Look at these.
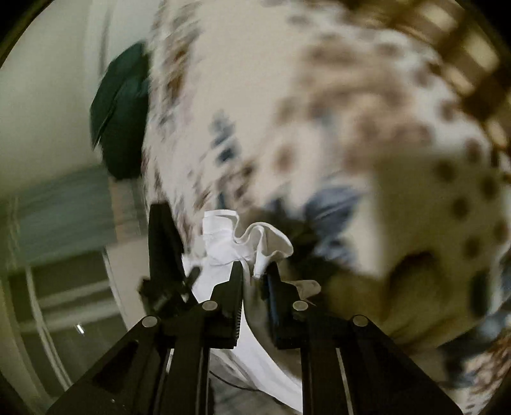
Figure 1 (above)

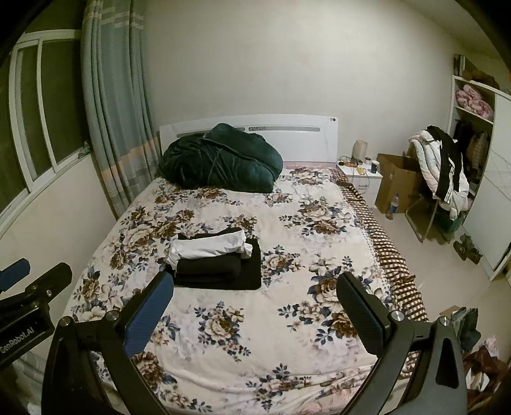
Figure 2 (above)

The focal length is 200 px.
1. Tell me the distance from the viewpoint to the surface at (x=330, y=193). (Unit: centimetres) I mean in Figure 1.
~12.1 centimeters
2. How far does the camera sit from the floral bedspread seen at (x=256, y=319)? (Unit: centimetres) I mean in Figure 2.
~64.7 centimeters
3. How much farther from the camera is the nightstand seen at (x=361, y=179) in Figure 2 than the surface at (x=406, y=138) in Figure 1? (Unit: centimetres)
150.4 centimeters
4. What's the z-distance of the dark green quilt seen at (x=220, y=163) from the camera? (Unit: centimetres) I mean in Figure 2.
~131.2 centimeters
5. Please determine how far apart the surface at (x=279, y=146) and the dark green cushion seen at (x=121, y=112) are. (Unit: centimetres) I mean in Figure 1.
~105.1 centimeters
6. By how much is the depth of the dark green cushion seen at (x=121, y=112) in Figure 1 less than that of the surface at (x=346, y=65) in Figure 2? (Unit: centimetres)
51.0 centimeters
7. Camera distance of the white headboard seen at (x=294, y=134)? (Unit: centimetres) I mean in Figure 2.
~161.0 centimeters
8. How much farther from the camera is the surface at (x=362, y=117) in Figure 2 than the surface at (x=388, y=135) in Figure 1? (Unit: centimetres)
145.5 centimeters
